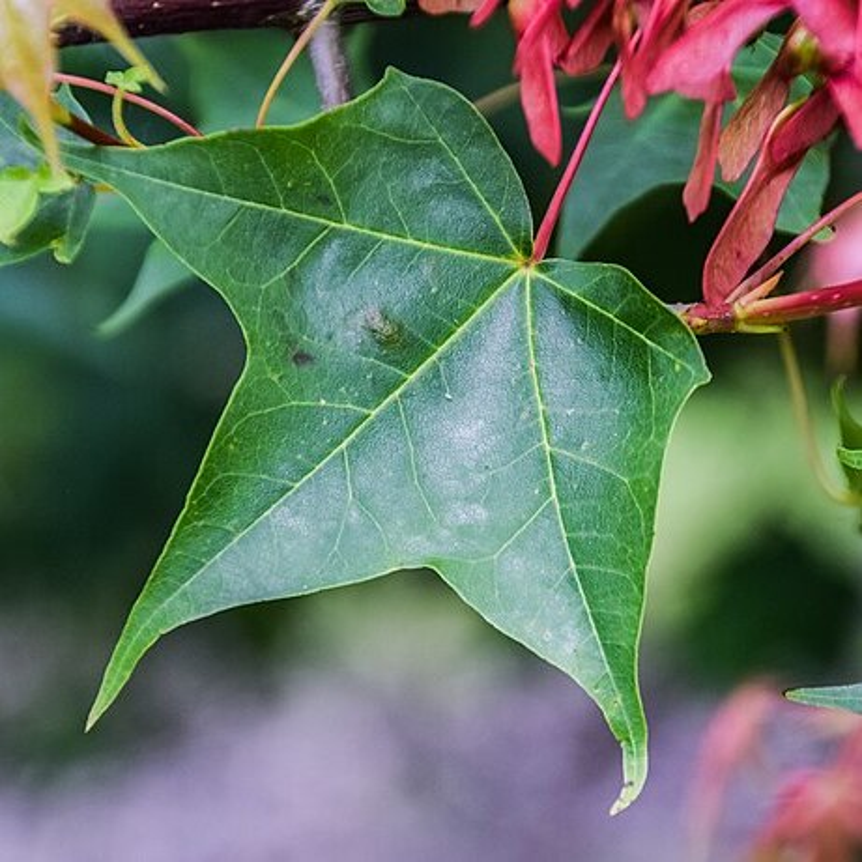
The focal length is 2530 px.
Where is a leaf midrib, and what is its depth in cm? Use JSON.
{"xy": [554, 490], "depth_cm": 29.9}
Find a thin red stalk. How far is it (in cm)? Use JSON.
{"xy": [573, 167], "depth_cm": 29.5}
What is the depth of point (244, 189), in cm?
30.0
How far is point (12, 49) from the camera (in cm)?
25.9
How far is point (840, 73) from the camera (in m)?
0.28
